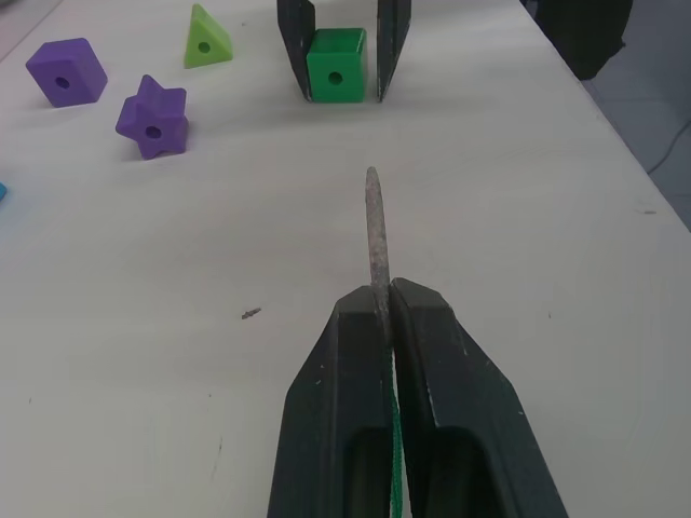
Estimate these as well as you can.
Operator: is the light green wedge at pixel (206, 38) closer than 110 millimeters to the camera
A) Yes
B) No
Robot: B)
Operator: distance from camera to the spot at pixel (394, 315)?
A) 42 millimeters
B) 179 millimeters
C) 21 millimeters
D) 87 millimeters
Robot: D)
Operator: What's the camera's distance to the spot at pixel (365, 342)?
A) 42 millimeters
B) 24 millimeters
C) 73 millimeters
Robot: C)
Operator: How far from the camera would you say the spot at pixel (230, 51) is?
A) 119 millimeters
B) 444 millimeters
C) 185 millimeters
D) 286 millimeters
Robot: D)
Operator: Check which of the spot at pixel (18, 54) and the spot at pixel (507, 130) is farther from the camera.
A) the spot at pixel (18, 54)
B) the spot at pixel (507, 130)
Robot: A)
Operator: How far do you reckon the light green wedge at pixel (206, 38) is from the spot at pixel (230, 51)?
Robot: 17 millimeters.
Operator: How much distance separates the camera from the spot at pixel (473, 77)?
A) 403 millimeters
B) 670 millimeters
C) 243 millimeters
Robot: C)
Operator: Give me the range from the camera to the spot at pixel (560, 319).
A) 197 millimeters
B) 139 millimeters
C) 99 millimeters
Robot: B)
